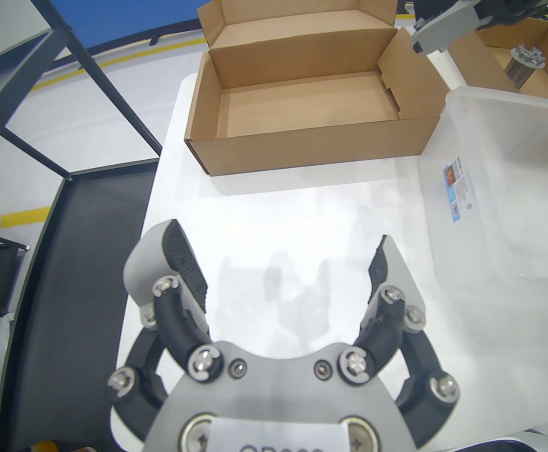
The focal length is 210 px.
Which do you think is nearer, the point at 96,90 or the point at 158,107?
the point at 158,107

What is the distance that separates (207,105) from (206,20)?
0.166 meters

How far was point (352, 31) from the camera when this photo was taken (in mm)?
304

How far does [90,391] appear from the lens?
0.335 meters

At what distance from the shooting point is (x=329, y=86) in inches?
13.52

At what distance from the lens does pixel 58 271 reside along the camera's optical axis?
44.8 centimetres

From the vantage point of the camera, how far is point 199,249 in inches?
9.84

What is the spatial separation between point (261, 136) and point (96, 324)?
1.552 feet

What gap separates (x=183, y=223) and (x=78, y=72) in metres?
2.082

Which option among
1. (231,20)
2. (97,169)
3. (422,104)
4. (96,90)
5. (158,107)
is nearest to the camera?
(422,104)

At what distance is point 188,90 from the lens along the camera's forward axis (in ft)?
1.244

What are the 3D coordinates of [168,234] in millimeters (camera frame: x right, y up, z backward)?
(-49, -3, -97)

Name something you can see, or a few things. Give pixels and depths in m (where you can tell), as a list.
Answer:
- table (321,201): 0.259 m
- dark rack (86,278): 0.431 m
- clear plastic bin (492,171)

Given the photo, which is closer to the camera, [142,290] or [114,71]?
[142,290]

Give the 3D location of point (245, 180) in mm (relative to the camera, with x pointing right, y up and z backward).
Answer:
(-35, 64, -281)

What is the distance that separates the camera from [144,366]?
0.073 metres

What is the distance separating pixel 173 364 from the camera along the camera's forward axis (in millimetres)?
205

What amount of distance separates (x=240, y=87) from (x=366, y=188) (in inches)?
11.28
